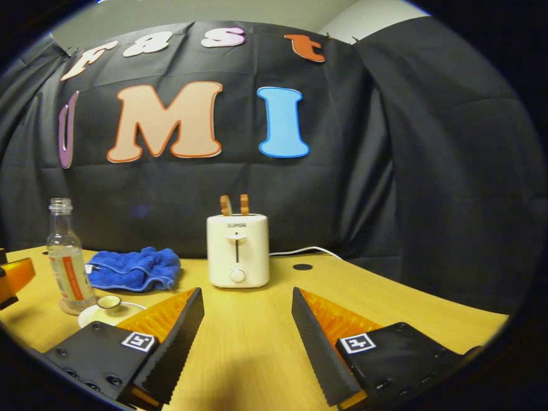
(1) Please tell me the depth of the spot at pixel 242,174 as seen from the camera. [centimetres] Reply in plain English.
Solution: 61.0 cm or so.
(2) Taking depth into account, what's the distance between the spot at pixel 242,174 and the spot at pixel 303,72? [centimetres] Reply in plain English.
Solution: Just about 55.1 cm.
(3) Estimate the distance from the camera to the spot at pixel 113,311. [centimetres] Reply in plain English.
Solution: Approximately 19.6 cm.
